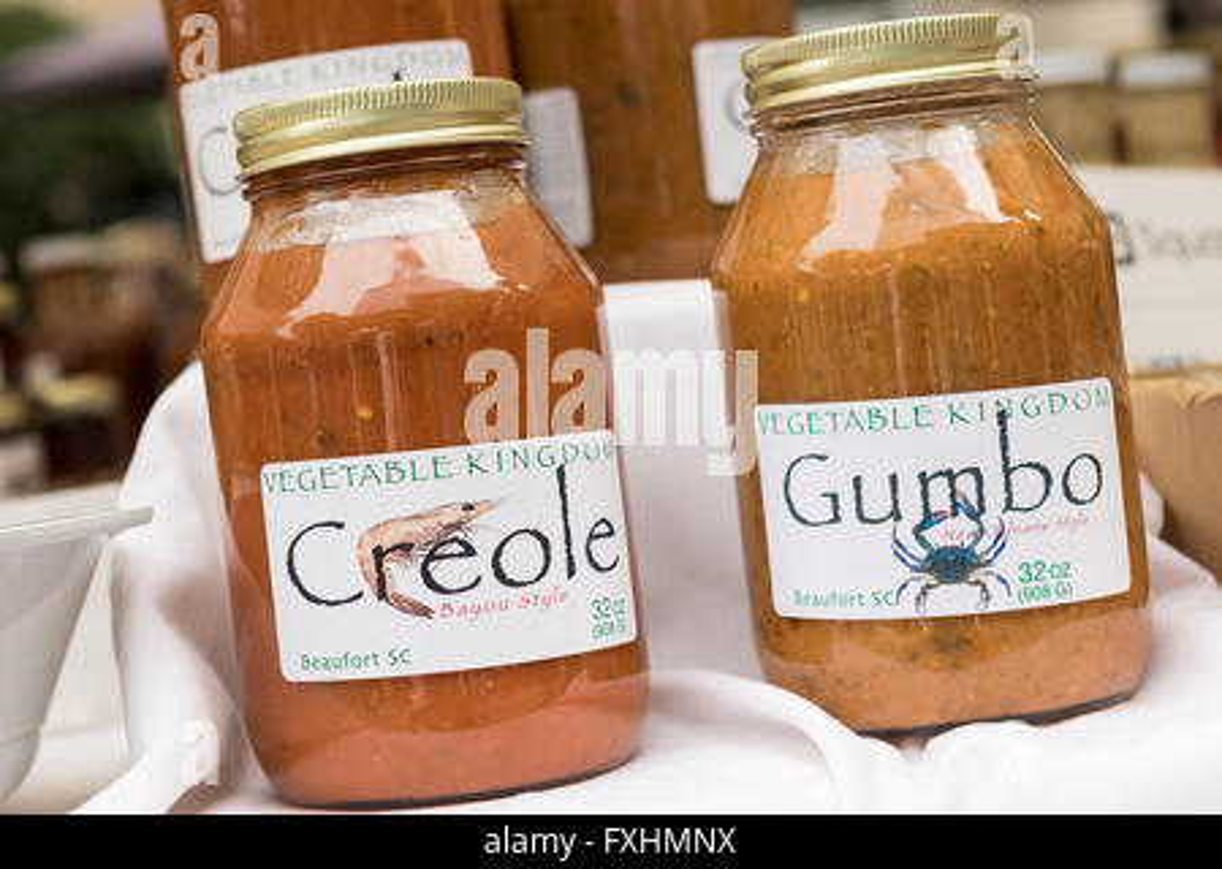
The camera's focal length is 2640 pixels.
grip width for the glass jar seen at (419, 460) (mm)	95
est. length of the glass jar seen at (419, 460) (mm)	174
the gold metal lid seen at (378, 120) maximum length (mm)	70
